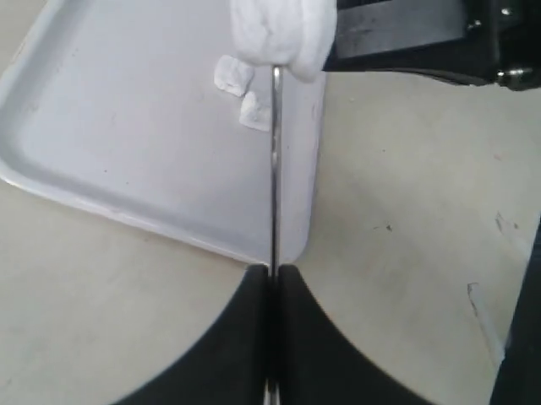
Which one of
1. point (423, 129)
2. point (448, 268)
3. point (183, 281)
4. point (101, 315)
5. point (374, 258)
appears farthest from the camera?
point (423, 129)

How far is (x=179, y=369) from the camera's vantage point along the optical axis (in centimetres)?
6.8

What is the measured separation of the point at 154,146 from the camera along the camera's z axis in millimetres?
250

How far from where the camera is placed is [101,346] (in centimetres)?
20.0

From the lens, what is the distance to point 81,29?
252mm

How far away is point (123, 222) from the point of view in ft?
0.714

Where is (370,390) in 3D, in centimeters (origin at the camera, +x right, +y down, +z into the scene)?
(1.5, 3.1, 6.2)

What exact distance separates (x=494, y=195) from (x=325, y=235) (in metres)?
0.245

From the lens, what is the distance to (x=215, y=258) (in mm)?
247

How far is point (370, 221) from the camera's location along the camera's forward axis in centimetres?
32.8

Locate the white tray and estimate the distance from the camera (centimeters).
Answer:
[127, 127], 24.5 centimeters

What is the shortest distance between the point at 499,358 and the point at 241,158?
0.901ft

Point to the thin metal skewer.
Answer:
[274, 169]

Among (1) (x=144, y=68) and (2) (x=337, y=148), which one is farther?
(2) (x=337, y=148)

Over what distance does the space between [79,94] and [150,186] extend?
0.215 feet

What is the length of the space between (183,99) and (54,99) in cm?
7.6

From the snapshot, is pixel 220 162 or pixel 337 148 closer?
pixel 220 162

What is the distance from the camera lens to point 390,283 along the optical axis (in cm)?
31.6

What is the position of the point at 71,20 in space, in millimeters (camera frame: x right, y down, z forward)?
(-117, -97, 249)
